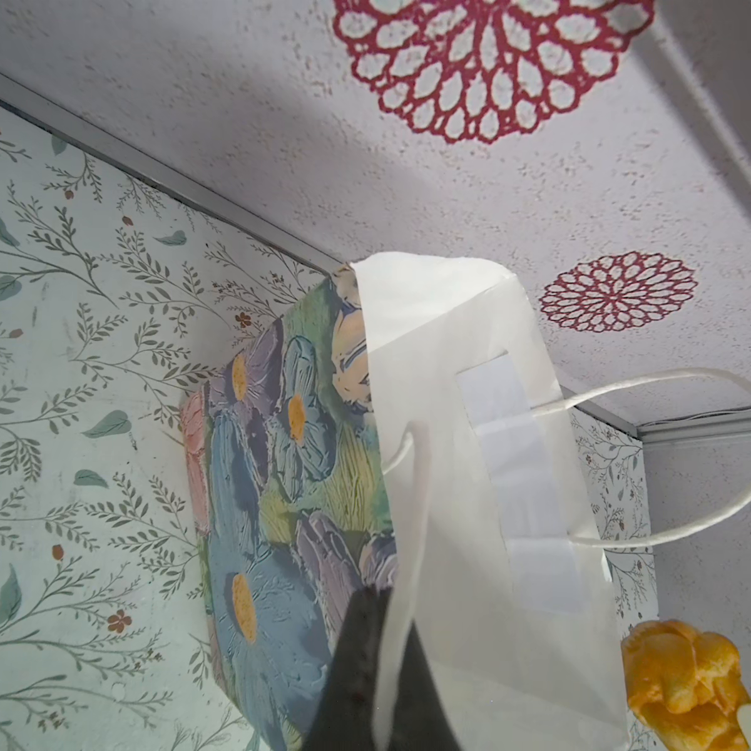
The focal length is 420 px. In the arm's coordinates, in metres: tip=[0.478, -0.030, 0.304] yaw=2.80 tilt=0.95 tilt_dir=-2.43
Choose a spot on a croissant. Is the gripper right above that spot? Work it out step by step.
Croissant: pixel (685, 689)
Going straight down, the gripper lands at: (163, 545)
Gap right in the picture ≈ 0.346 m
Gap up in the picture ≈ -0.100 m
Picture right, in the arm's axes = (cos(yaw), sin(yaw)) = (cos(2.80), sin(2.80)) = (-0.942, 0.335)
Picture up, in the arm's axes = (-sin(yaw), cos(yaw)) = (-0.335, -0.942)
Move = gap right · picture right + gap up · picture up = 0.346 · (-0.942, 0.335) + (-0.100) · (-0.335, -0.942) = (-0.292, 0.210) m
Goal = tip + move = (0.478, -0.030) + (-0.292, 0.210) = (0.186, 0.180) m
Length of the move = √((-0.292)² + 0.210²) = 0.360 m
Lined up (within 0.02 m)? 0.360 ≥ 0.02, so no
